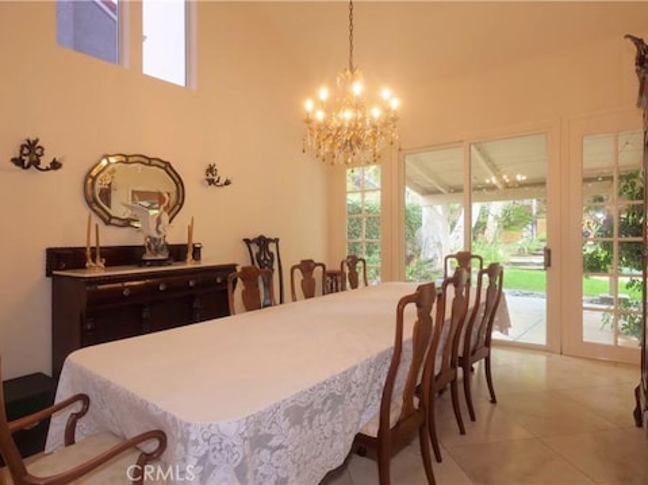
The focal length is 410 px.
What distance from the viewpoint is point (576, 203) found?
3872 millimetres

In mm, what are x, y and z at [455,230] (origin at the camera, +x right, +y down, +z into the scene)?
(1443, -135, 4592)

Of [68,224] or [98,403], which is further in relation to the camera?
[68,224]

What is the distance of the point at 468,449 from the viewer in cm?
230

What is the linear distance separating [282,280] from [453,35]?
3.01m

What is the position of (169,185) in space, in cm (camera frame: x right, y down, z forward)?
(-133, -49, 352)

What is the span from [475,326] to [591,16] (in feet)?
9.26

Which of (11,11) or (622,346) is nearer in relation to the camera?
(11,11)

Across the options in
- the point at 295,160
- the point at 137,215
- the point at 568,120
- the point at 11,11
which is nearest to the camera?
the point at 11,11

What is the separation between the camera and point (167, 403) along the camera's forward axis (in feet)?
3.77

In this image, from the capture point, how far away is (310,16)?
426cm

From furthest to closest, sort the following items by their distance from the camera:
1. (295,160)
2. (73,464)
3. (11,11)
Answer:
(295,160) > (11,11) > (73,464)

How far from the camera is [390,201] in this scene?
4.95 meters

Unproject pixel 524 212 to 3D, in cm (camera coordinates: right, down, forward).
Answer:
(201, -30, 421)

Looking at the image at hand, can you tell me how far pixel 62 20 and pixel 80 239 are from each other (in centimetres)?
157

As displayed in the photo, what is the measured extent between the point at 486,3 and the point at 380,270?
291cm

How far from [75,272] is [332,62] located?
3505 mm

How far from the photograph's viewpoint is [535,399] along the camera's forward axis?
297 centimetres

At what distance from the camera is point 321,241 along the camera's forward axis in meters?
5.31

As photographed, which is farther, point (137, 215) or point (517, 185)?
point (517, 185)

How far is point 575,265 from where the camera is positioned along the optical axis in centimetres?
389

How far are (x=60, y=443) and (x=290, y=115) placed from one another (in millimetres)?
4054

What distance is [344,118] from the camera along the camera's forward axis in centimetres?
266
